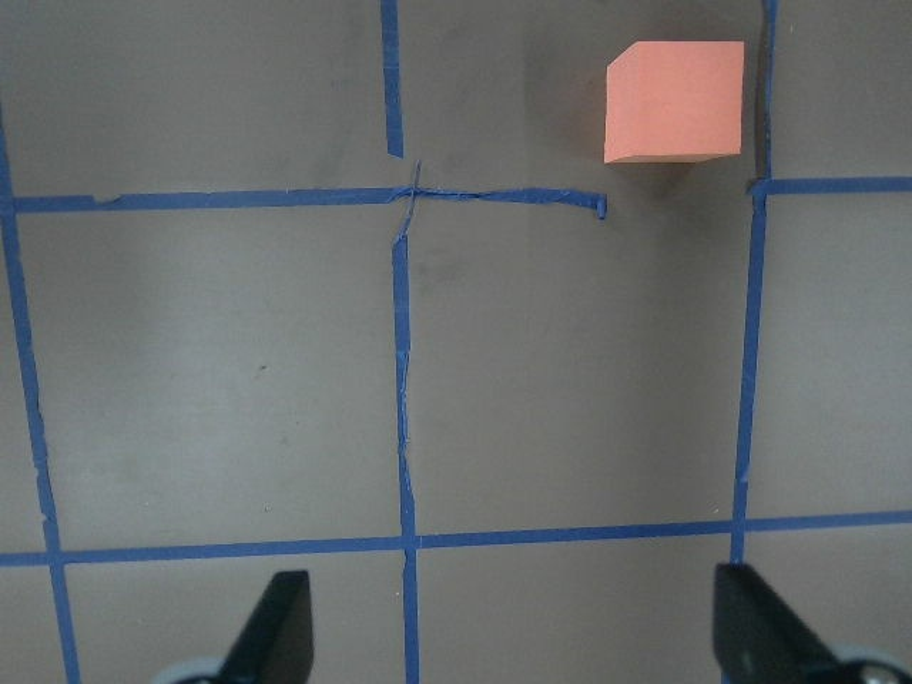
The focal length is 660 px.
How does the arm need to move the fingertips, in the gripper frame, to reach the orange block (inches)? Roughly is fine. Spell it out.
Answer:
four inches right / seven inches up / nine inches forward
